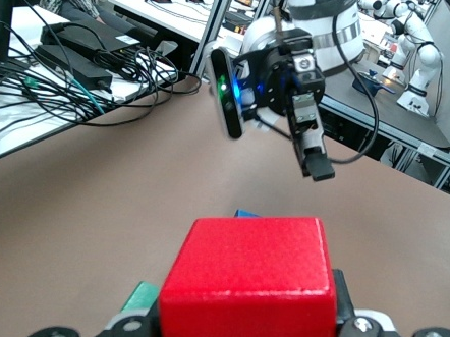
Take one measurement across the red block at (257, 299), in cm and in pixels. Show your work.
Real span ≈ 5.0 cm
Edge pixels: (159, 299), (335, 299)
Apparent span = 335 − 159 = 176 px
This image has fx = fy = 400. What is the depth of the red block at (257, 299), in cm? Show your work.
Depth = focal length × real span / apparent span = 400 × 5.0 / 176 = 11.4 cm
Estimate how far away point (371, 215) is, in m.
0.98
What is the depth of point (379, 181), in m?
1.21
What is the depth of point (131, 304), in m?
0.42
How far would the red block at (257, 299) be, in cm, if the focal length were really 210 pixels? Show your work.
Depth = focal length × real span / apparent span = 210 × 5.0 / 176 = 6.0 cm
